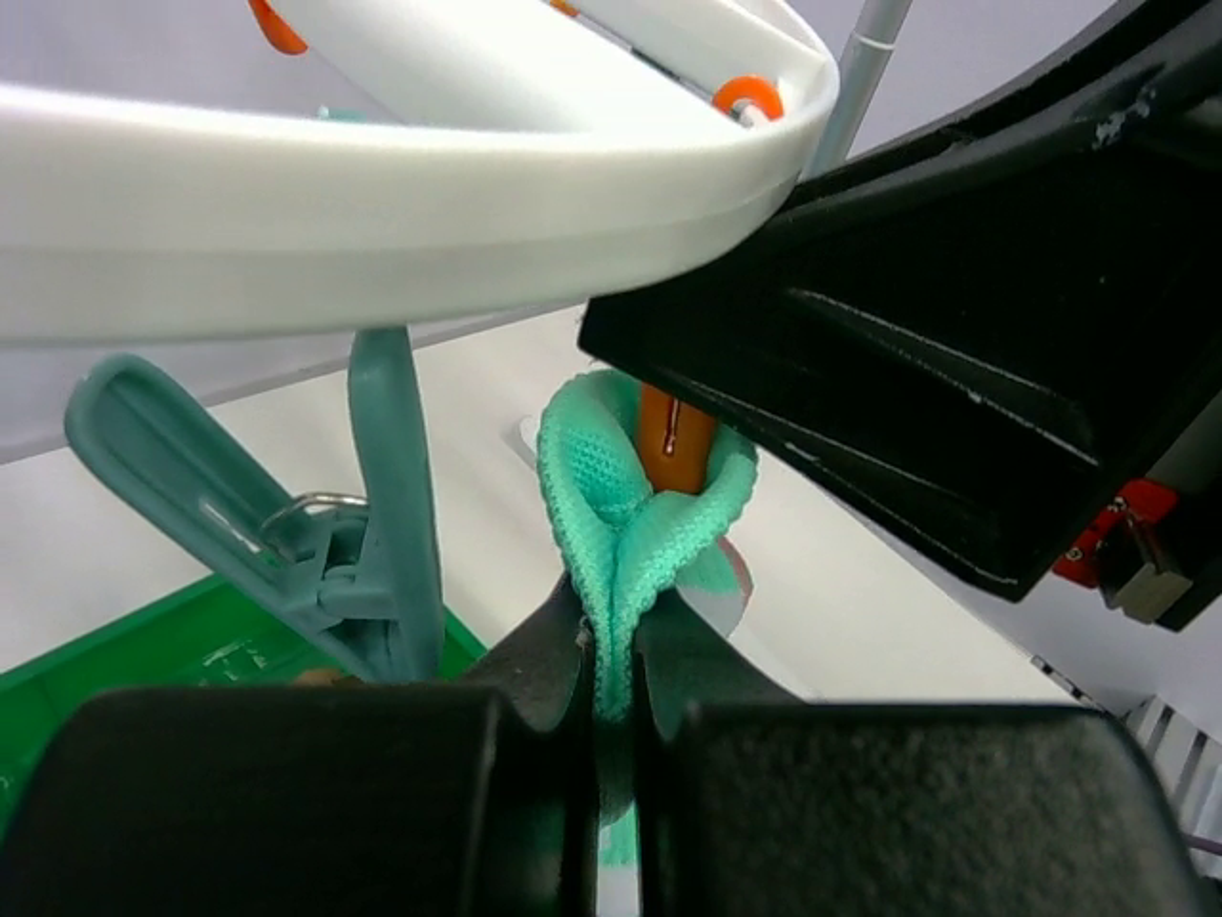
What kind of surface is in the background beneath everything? There is a plain white tabletop in front of a pale wall.
2.3 centimetres of clearance, enough for the orange peg at pixel (678,430)? (yes/no) yes
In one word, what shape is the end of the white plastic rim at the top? Rounded
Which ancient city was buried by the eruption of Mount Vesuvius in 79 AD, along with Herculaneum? Pompeii
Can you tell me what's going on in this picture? Black robot grippers are handling a piece of soft mint-green fabric beneath a white plastic rack with a clothes peg hanging from it.
what depth is the folded cuff at pixel (640,507) at
No need to be exact. Reply in plain English. 13 centimetres.
What's the z-distance of the orange peg at pixel (678,430) from the camera? No need to be exact. Reply in plain English. Close to 13 centimetres.
